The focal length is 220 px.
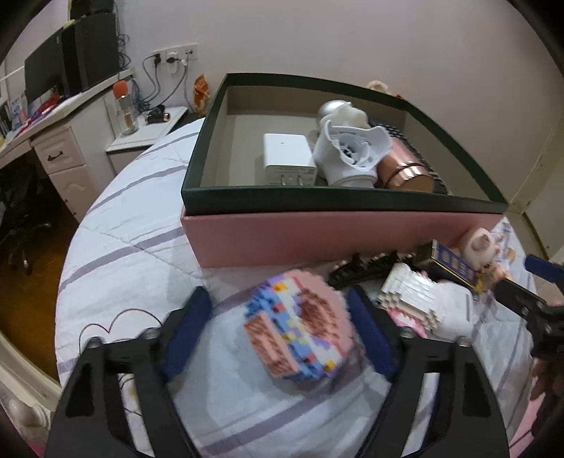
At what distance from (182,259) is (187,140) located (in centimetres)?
14.9

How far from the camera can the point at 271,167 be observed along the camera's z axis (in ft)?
0.489

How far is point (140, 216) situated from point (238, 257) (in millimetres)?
86

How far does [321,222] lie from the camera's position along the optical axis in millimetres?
102

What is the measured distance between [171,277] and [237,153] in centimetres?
12.9

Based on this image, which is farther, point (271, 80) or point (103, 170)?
point (103, 170)

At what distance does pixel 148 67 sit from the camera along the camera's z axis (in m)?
0.699

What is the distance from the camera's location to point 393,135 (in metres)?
0.230

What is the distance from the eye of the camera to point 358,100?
0.256 metres

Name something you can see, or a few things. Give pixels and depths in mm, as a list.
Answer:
- white charger (287, 159): 153 mm
- white brick model (412, 296): 97 mm

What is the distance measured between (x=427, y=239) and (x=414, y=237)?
0.063ft

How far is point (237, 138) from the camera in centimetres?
20.9

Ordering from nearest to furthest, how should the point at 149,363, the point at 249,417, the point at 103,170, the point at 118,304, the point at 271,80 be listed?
the point at 149,363 → the point at 249,417 → the point at 118,304 → the point at 271,80 → the point at 103,170

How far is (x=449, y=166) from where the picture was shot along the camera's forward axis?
20.0 cm

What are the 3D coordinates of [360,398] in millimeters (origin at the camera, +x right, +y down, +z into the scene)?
(44, 86, 82)

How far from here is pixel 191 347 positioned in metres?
0.081

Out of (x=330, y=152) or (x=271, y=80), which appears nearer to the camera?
(x=330, y=152)

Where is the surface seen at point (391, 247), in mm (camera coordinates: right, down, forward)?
(76, 10, 130)
